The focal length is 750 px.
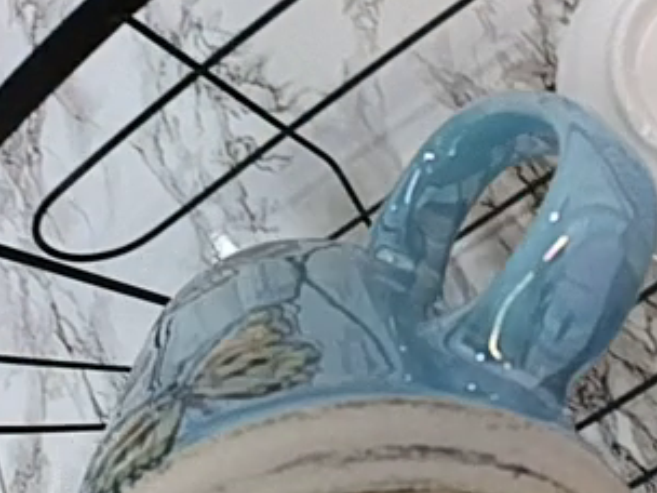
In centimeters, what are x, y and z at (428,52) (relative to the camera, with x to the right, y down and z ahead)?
(4.2, -8.1, 30.4)

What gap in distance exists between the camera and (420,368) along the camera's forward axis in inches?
3.38

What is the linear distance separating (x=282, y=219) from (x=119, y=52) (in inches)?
5.72

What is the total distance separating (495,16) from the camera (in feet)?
0.96

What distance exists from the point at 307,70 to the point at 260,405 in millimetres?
268

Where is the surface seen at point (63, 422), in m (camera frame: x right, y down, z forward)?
(-0.134, 0.089, 0.354)

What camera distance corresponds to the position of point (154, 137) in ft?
1.18

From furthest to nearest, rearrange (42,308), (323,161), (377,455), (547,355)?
(42,308), (323,161), (547,355), (377,455)

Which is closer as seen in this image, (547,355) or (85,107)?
(547,355)

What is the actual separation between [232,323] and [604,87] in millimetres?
140

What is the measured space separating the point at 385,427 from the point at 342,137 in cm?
24.9

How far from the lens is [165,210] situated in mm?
348

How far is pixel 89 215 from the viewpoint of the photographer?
369mm

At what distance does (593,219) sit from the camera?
0.09 metres

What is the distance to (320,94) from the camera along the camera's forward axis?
1.061 feet

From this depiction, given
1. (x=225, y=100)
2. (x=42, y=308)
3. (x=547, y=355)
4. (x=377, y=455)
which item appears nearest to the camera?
(x=377, y=455)

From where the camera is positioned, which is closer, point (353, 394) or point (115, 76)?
point (353, 394)

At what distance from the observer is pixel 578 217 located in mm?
93

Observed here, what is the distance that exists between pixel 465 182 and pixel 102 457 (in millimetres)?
92

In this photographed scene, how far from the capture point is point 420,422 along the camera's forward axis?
7.5cm

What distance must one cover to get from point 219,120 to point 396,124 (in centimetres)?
8.9

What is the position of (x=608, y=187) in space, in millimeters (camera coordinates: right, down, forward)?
(37, -8, 95)
